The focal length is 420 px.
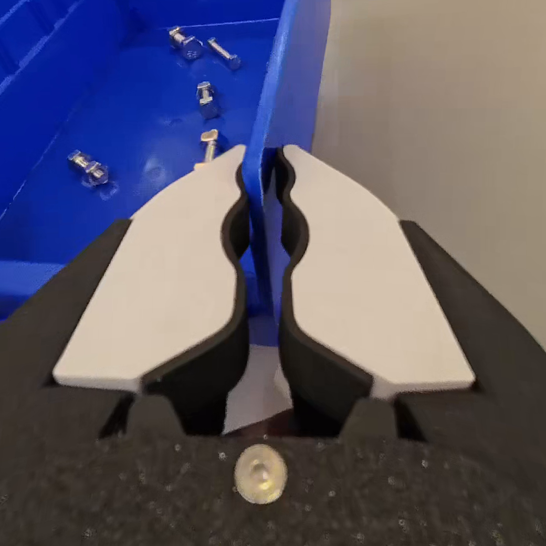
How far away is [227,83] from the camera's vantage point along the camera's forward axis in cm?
27.7

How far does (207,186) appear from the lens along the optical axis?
10.3cm

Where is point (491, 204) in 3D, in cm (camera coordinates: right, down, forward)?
(12.2, -4.1, 23.4)

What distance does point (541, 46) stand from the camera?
30.5 centimetres

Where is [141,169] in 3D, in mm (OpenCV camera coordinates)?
(-80, -66, 249)

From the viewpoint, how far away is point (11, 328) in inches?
2.89

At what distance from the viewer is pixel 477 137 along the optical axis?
0.863 ft

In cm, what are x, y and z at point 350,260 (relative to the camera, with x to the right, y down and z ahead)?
(1.6, -0.4, 8.6)

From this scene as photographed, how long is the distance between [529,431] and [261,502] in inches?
1.47

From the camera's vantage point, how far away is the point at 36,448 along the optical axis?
0.061 meters

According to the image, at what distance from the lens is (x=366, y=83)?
31.4 centimetres

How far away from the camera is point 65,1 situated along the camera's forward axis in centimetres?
27.2

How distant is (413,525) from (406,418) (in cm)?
1.6

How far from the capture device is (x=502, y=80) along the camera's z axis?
289mm
